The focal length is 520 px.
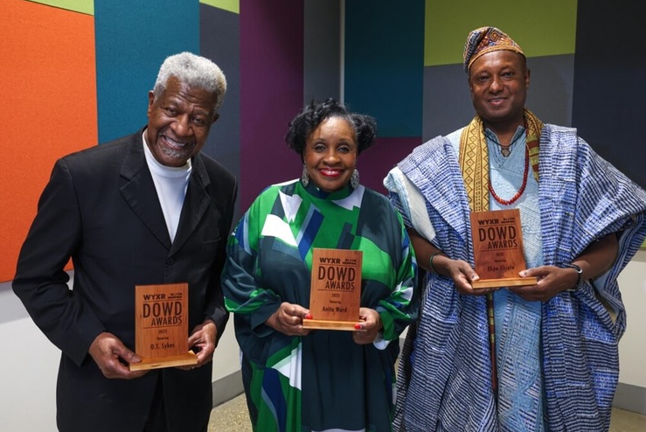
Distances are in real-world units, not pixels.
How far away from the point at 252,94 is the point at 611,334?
89.2 inches

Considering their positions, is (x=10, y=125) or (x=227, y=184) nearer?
(x=227, y=184)

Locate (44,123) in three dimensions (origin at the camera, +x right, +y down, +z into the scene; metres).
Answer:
(-1.12, -0.37, 2.07)

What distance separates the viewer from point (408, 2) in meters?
3.50

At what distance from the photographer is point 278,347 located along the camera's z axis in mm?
1562

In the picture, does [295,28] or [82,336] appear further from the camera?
[295,28]

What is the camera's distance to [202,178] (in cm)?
148

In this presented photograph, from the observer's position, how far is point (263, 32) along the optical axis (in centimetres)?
316

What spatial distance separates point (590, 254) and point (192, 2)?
221 centimetres

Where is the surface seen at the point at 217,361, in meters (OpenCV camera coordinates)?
(-0.61, 0.84, 3.04)

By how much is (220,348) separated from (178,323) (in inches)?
71.9

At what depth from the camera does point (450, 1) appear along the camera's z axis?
333cm

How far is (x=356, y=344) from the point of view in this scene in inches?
61.1

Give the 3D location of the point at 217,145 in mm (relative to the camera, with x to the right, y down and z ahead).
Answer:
(-589, -393, 2886)

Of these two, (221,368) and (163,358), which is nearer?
(163,358)

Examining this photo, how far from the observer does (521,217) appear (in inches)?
63.3

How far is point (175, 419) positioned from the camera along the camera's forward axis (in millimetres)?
1449

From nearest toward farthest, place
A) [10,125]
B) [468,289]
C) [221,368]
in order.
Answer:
[468,289], [10,125], [221,368]

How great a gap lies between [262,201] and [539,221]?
85 centimetres

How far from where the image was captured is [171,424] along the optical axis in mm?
1444

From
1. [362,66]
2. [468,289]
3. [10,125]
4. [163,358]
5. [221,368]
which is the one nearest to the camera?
[163,358]

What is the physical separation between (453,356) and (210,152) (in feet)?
5.74

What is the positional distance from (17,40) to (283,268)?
1.40m
